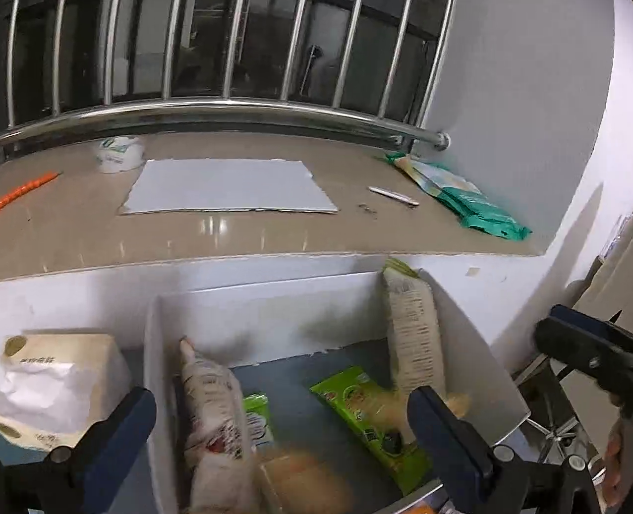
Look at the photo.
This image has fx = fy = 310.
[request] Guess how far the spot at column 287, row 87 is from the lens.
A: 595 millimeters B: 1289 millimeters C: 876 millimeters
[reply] A
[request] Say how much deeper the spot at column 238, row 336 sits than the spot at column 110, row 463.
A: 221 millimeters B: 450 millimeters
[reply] A
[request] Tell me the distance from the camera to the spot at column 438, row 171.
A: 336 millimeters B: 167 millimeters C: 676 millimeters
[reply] C
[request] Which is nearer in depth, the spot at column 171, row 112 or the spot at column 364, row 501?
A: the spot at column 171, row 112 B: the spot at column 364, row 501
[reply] B
